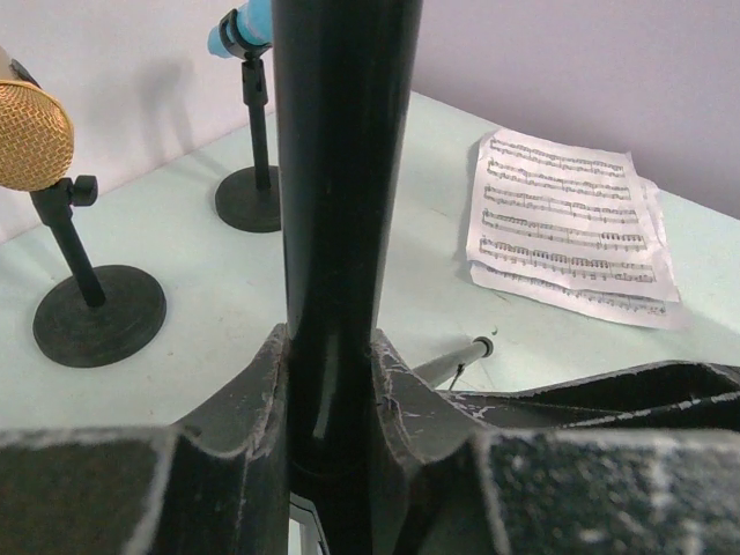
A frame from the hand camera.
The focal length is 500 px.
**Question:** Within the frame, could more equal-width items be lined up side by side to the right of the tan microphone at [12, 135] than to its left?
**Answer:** yes

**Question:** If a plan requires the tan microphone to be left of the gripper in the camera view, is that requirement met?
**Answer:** yes

